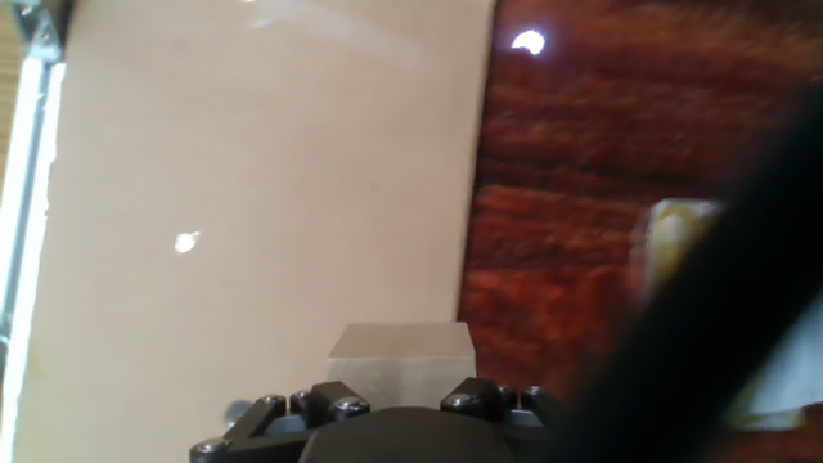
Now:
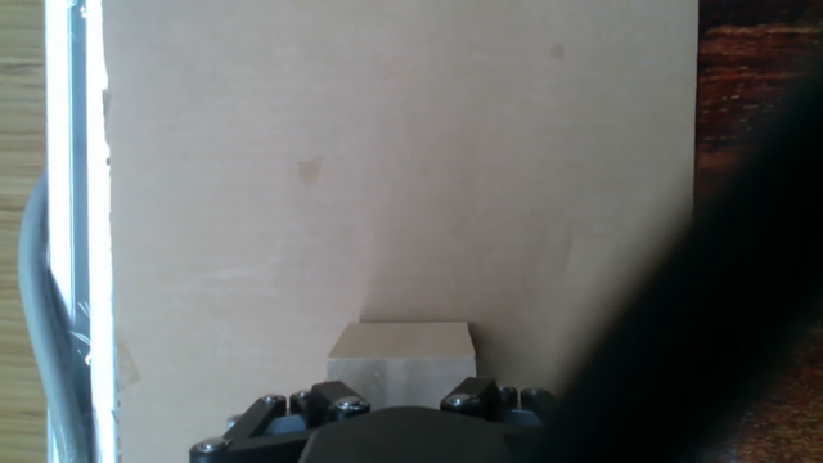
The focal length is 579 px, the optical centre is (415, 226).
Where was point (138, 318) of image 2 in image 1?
[45, 332]
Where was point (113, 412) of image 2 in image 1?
[15, 399]
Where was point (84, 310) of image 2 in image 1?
[9, 319]
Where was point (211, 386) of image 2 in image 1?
[89, 391]
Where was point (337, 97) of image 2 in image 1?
[216, 193]
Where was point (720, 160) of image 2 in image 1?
[480, 279]
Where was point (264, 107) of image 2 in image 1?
[163, 192]
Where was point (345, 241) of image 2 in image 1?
[204, 297]
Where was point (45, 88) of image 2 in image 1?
[10, 154]
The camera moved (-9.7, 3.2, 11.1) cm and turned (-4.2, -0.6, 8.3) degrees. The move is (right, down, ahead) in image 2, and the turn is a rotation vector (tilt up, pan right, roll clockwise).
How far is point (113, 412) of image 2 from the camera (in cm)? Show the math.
In image 1: (15, 399)
Lens distortion: small
Without the rotation = (15, 399) rotated by (4.2, 0.6, -8.3) degrees = (58, 406)
Disparity in x = 58 - 113 = -55 px
Pixels from centre = 58 - 415 = -357 px
Depth = (focal length * move right - pixels from centre * move ahead) / disparity = (579 * (-9.7) - (-357) * 11.1) / (-55) = (-5616.3 - (-3962.7)) / (-55) = -1653.6 / (-55) = 30.1 cm
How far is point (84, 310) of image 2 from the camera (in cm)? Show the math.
In image 1: (9, 319)
Lens distortion: small
Without the rotation = (9, 319) rotated by (4.2, 0.6, -8.3) degrees = (37, 331)
Disparity in x = 37 - 84 = -47 px
Pixels from centre = 37 - 415 = -378 px
Depth = (focal length * move right - pixels from centre * move ahead) / disparity = (579 * (-9.7) - (-378) * 11.1) / (-47) = (-5616.3 - (-4195.8)) / (-47) = -1420.5 / (-47) = 30.2 cm
